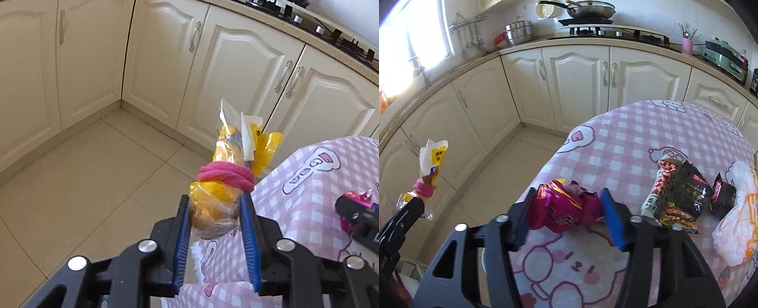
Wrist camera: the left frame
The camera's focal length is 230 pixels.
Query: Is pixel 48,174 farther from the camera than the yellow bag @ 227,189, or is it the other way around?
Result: Farther: pixel 48,174
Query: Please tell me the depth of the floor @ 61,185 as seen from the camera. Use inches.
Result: 36.9in.
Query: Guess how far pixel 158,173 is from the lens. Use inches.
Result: It's 44.7in away.
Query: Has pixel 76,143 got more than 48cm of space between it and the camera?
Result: yes
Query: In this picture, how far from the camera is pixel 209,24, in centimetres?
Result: 85.5cm from the camera.
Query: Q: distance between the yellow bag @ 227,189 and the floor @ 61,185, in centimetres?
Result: They're about 101.9cm apart.
